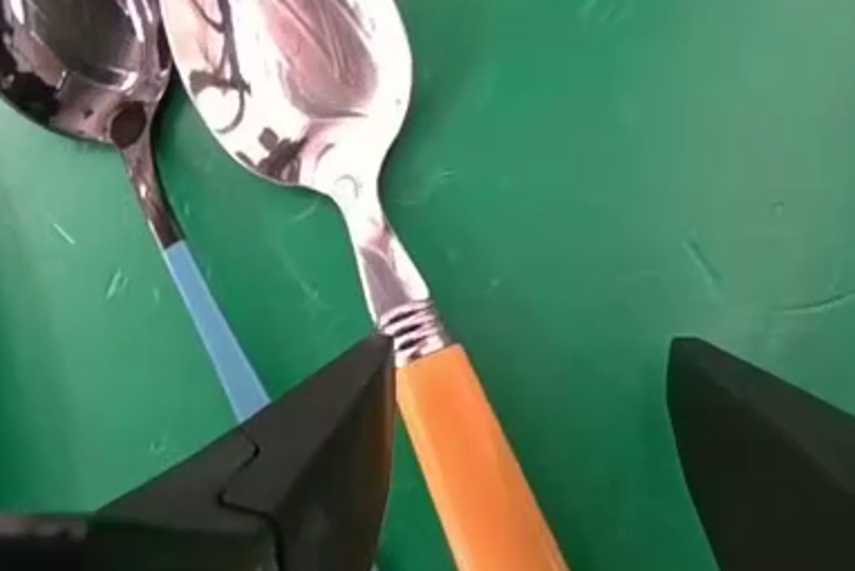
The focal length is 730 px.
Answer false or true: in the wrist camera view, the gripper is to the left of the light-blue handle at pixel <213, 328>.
false
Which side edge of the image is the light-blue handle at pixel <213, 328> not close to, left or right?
right
